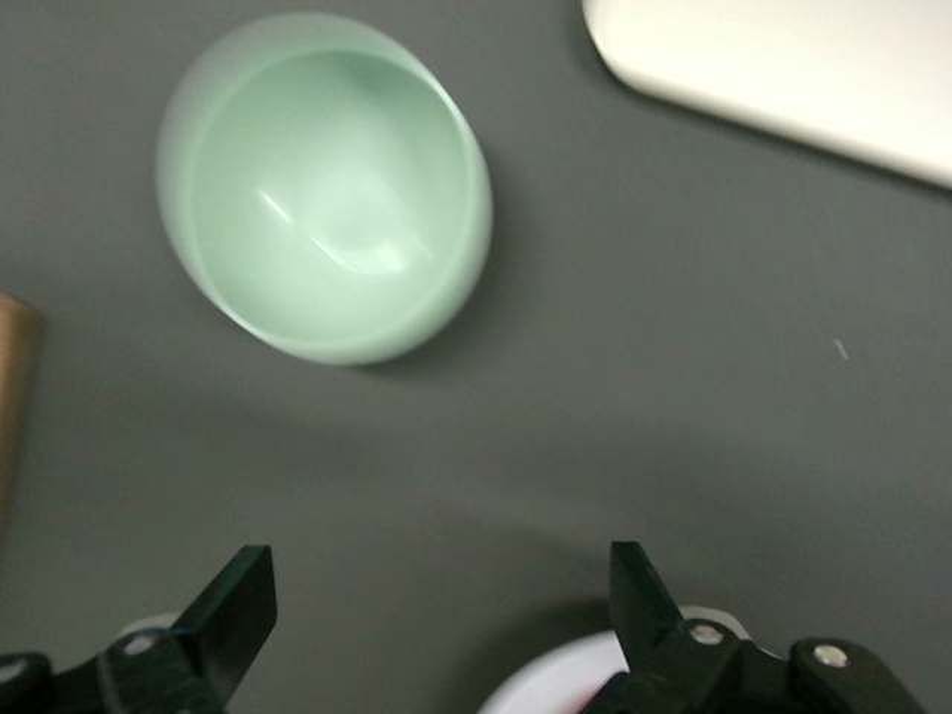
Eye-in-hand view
range to the bowl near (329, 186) from gripper tips - 20.8 centimetres
